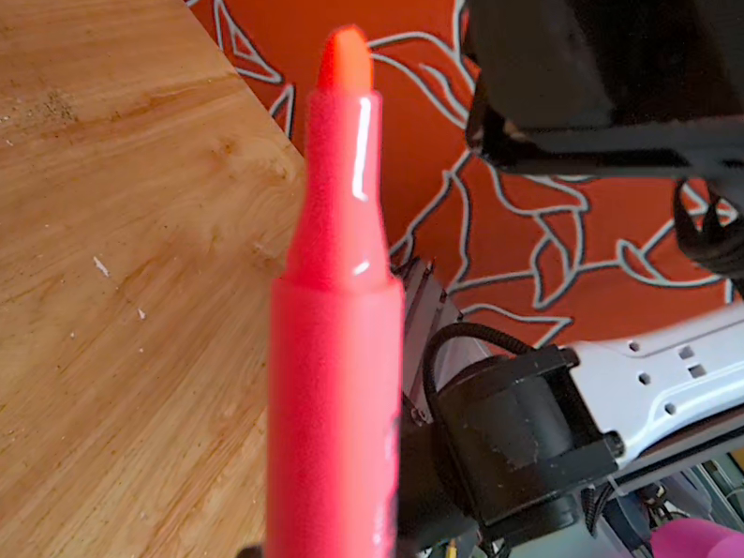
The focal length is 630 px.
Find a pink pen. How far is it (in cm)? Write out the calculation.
Pixel: (336, 297)
Edges: (269, 414), (396, 418)
Apparent size = sqrt((396 - 269)^2 + (418 - 414)^2) = 127 px
Physical size: about 1.3 cm
Depth = focal length * physical size / apparent size = 630 * 1.3 / 127 = 6.4 cm
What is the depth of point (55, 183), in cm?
35.7
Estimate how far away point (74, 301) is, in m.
0.323
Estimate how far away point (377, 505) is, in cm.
6.7
